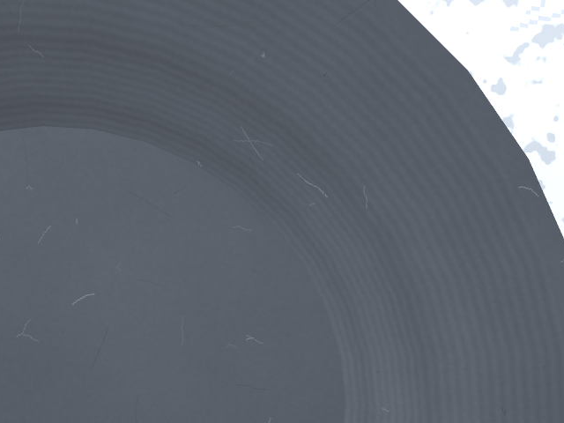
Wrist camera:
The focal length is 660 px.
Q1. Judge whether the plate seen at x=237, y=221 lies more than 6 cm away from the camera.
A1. Yes.

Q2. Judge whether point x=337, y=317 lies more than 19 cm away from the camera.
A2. No.

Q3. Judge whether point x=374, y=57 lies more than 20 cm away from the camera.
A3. No.

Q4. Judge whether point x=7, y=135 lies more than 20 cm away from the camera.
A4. No.

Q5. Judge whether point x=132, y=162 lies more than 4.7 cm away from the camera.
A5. Yes.

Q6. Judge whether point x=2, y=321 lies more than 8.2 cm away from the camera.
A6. Yes.

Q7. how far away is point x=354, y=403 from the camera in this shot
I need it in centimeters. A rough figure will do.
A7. 11 cm.

